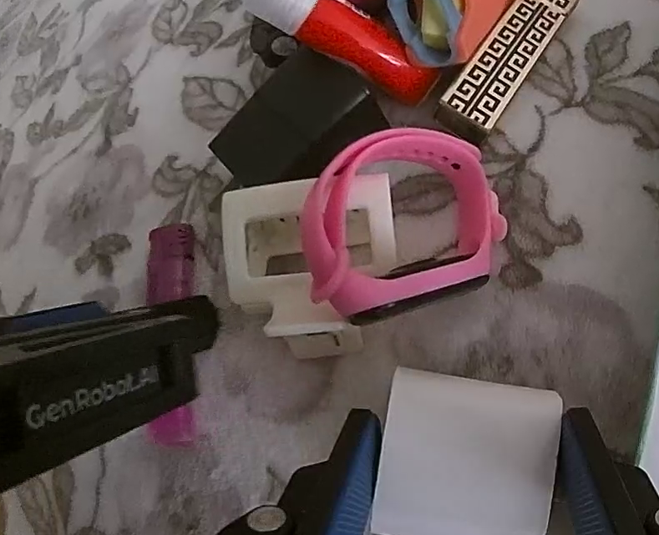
Could you tell me how far apart the white block @ x=467, y=463 and the gold-patterned bar @ x=507, y=54 really are? (in inches)
5.2in
Pick the nearer of the gold-patterned bar @ x=507, y=54 and the white block @ x=467, y=463.
The white block
From the camera, how far is the red-and-white tube @ x=340, y=32? (in inches)
6.2in
Let me know the depth of pixel x=333, y=521. (in inches)
3.1in
Tell me which of pixel x=560, y=511 and pixel x=585, y=192 sits nearer to the lens.
Pixel x=560, y=511
Is pixel x=590, y=462 nearer to the point the photo was taken from than pixel x=235, y=307? Yes or no?
Yes
I'm checking: pixel x=165, y=184 further than 4in from the camera? Yes or no?
Yes
